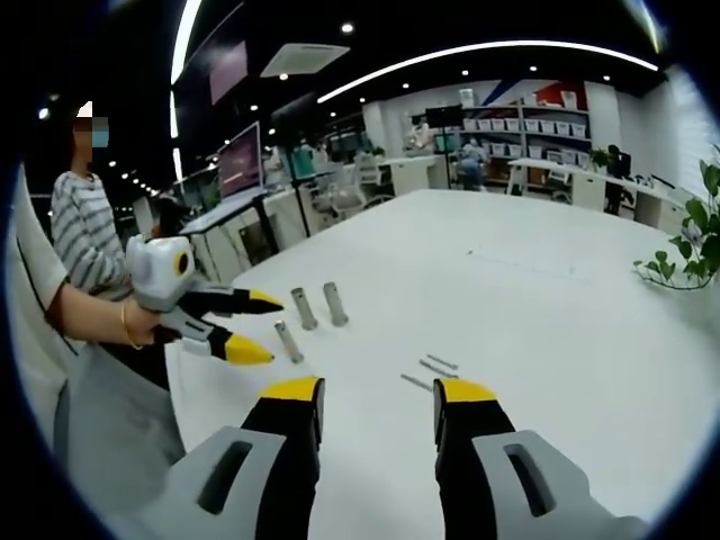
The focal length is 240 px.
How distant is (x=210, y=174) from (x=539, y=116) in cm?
701.2

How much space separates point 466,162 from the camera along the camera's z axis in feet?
12.59

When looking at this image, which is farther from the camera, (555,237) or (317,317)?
(555,237)

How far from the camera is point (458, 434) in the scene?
62mm

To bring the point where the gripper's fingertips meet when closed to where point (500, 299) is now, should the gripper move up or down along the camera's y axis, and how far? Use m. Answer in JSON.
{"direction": "up", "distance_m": 0.024}

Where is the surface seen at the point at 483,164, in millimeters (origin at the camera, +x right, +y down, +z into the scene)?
(2153, -2131, 3900)

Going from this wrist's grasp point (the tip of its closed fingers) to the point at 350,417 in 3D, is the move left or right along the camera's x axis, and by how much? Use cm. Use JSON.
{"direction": "left", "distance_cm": 2.6}

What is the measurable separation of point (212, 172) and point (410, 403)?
577.7cm

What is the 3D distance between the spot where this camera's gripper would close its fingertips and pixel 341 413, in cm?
12.9

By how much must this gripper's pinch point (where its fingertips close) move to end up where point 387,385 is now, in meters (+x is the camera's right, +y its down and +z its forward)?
(0.013, 0.059, 0.116)

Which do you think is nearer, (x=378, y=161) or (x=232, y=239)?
(x=232, y=239)

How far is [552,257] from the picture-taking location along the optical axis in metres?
0.39

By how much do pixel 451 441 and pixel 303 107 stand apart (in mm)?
2110

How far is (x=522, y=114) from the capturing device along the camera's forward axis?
10.633ft

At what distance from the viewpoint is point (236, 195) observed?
750 mm

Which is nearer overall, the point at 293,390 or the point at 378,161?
the point at 293,390

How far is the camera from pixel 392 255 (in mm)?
518

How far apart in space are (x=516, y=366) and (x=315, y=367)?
24.4 cm

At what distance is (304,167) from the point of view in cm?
181.8

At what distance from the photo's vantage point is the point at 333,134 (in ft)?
17.89

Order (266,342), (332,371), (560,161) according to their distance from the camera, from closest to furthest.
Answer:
(332,371)
(266,342)
(560,161)

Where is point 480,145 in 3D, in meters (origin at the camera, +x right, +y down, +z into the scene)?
(2.354, -2.791, 4.212)

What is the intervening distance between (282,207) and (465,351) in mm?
2136

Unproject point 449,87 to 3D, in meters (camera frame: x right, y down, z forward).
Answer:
(1.788, -4.329, 4.010)

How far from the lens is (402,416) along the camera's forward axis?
20.4cm

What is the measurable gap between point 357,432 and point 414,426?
0.183 ft

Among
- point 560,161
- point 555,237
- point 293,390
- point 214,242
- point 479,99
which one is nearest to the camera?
point 293,390
